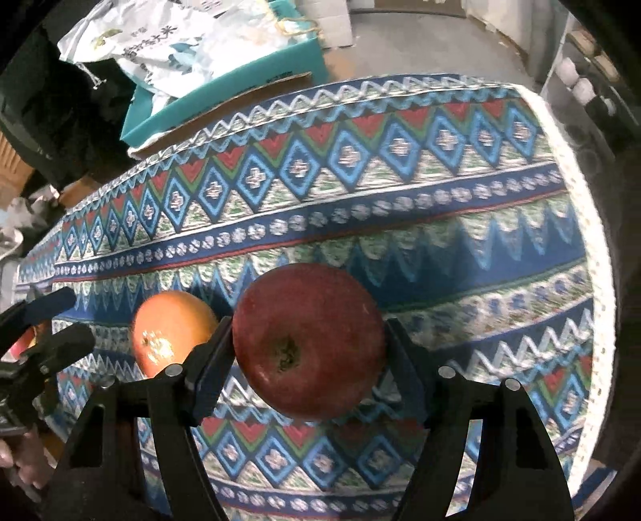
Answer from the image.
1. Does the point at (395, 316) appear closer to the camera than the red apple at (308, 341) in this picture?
No
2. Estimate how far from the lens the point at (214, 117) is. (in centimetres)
31.6 centimetres
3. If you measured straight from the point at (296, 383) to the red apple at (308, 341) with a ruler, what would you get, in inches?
0.7 inches
